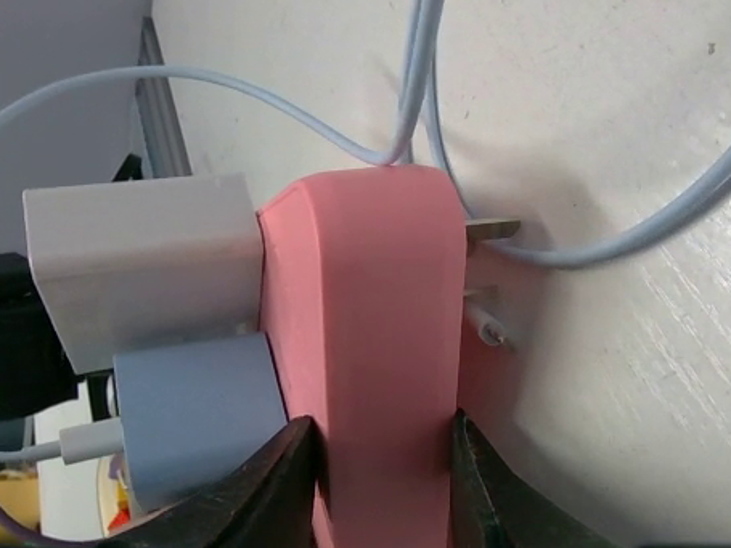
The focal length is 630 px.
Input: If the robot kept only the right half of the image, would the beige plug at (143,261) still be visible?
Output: no
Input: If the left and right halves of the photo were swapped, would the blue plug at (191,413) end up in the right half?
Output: yes
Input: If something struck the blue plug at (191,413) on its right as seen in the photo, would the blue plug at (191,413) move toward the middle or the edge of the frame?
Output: the edge
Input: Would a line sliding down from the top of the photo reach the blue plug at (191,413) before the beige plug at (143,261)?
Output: no
